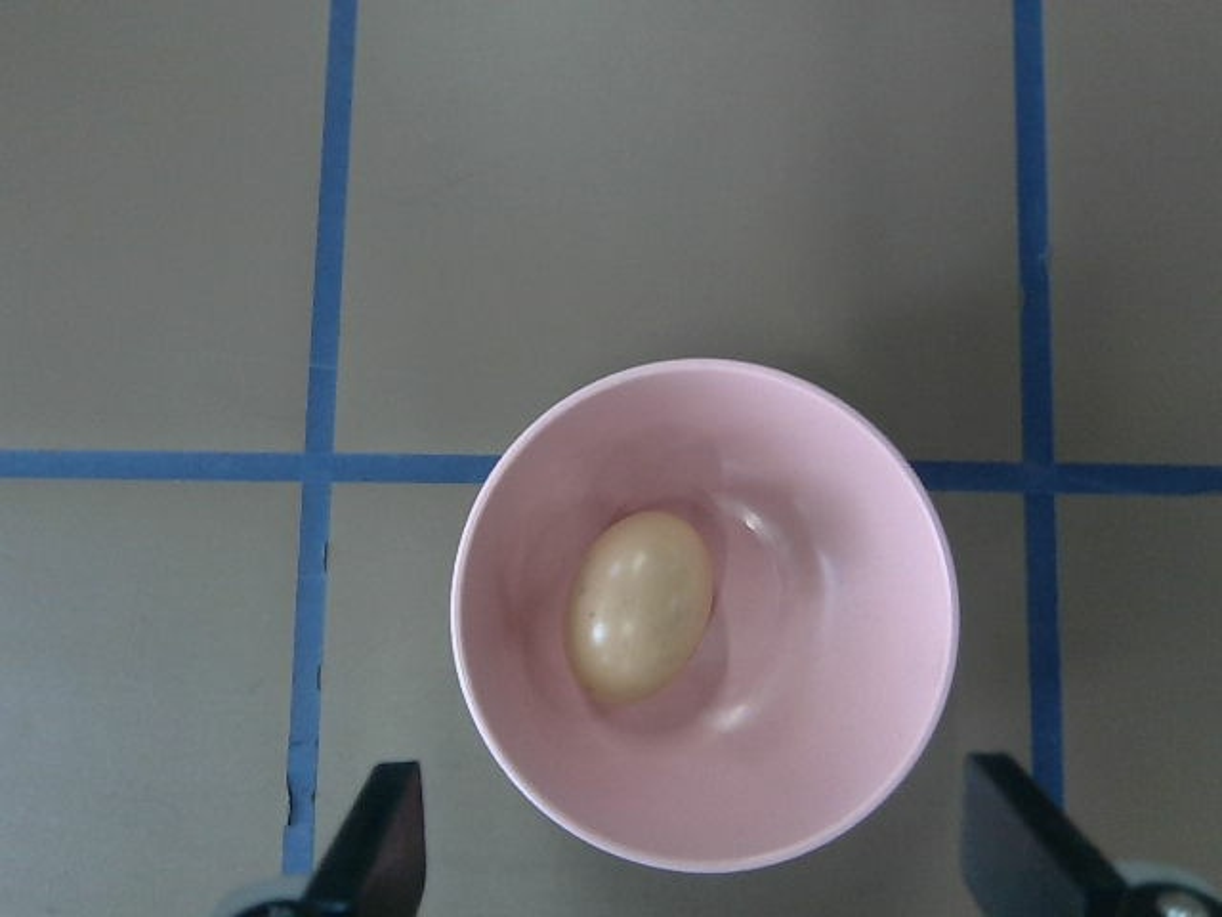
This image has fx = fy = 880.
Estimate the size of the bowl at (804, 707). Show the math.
Actual size: about 13.5 cm
Edges: (704, 360), (704, 872)
Apparent size = 872 - 360 = 512 px
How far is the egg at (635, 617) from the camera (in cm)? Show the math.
Actual size: about 6.0 cm
Edges: (608, 701), (670, 515)
Apparent size = sqrt((670 - 608)^2 + (701 - 515)^2) = 196 px
Depth = focal length * actual size / apparent size = 880 * 6.0 / 196 = 26.9 cm
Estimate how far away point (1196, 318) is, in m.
0.289
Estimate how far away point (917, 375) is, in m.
0.292
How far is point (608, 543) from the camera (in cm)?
27.7
